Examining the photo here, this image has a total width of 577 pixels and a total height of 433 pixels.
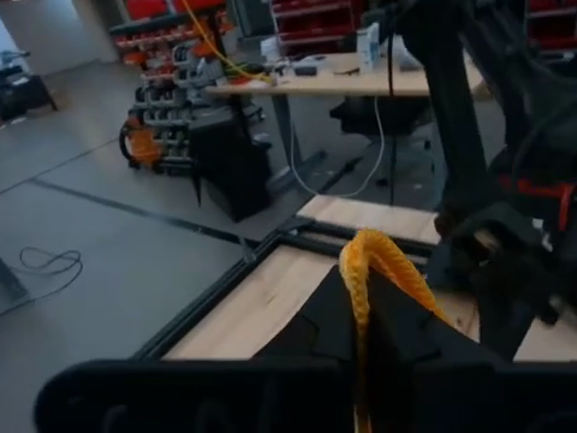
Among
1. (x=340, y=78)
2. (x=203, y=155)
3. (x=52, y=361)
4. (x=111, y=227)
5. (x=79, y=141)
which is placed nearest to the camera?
(x=52, y=361)

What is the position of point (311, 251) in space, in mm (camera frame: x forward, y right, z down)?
(748, 46, 68)

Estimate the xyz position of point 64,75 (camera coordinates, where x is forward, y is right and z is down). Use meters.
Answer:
(6.256, -3.416, -2.163)

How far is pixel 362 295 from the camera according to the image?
3.32 inches

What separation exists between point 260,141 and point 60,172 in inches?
98.93

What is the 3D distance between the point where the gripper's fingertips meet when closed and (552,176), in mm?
279

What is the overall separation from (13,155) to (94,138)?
0.96 metres

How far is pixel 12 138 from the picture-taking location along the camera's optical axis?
5366 mm

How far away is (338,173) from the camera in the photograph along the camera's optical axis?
281.1 centimetres

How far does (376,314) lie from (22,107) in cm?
686.2

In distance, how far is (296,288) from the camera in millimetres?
672

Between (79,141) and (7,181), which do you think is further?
(79,141)

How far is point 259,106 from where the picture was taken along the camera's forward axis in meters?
3.49

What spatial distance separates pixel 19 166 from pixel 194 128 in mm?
3072

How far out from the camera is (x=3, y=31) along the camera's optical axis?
18.796 ft

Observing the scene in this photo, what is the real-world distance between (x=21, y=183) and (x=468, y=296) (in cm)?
463.3

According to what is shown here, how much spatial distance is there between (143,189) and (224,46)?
1398 millimetres

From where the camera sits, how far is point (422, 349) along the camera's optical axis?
0.06 m

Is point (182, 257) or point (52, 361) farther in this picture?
point (182, 257)

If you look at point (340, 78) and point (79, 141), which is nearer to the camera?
point (340, 78)

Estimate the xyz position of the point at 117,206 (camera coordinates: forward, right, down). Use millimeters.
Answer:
(3240, -1363, -80)

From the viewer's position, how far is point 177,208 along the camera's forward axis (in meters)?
2.99

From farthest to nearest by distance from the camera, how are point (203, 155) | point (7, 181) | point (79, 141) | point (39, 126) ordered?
point (39, 126) → point (79, 141) → point (7, 181) → point (203, 155)

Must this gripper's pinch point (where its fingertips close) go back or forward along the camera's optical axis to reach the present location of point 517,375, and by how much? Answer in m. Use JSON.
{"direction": "back", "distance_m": 0.075}

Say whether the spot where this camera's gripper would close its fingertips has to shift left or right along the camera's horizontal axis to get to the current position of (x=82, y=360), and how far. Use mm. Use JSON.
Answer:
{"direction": "left", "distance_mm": 978}

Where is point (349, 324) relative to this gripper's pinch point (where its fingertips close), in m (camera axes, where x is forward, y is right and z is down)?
(-0.037, -0.009, 0.000)

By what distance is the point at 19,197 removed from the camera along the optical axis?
153.54 inches
